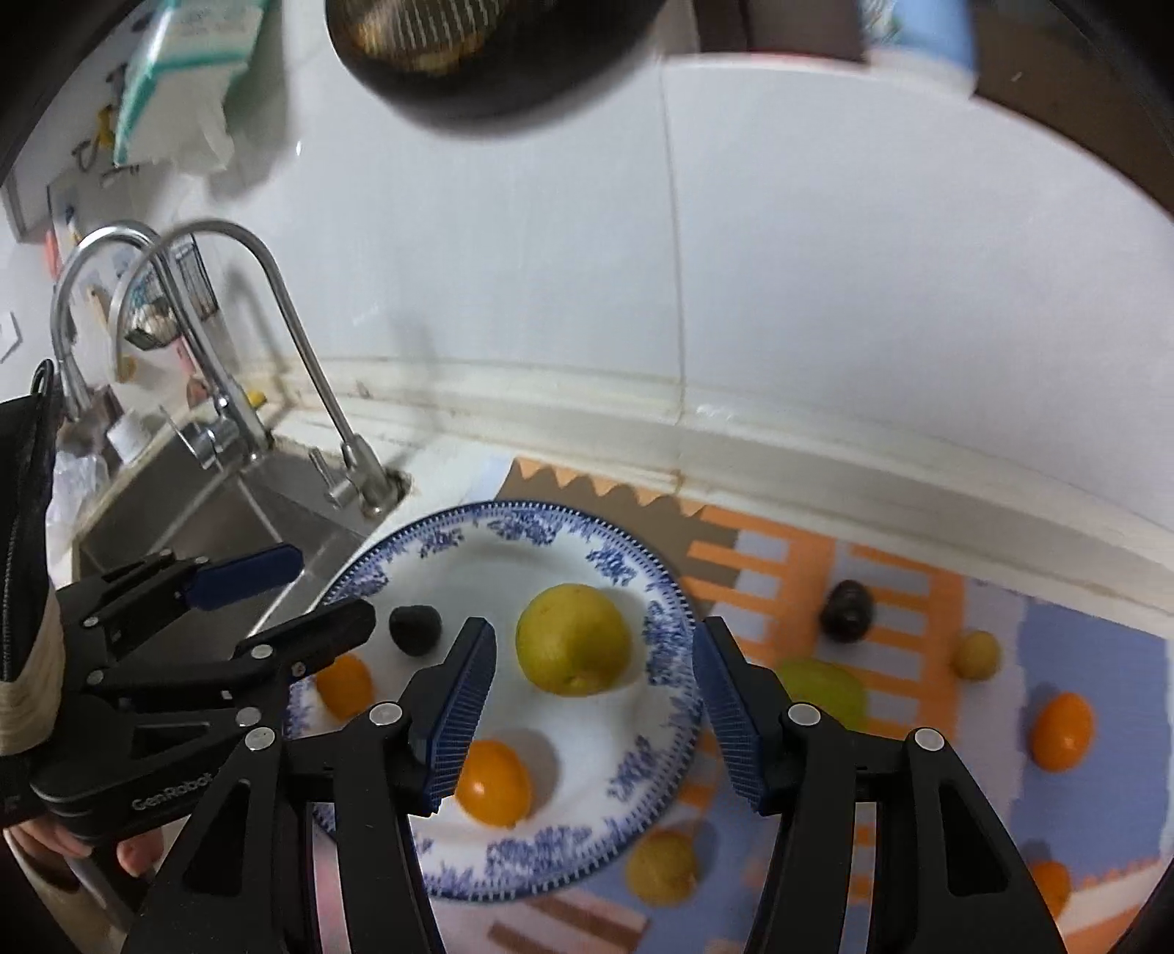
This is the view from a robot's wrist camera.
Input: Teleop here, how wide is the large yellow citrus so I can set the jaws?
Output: around 0.047 m
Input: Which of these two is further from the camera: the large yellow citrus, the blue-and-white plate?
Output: the blue-and-white plate
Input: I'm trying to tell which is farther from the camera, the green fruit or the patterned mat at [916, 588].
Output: the patterned mat
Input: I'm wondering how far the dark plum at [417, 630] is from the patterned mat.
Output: around 0.261 m
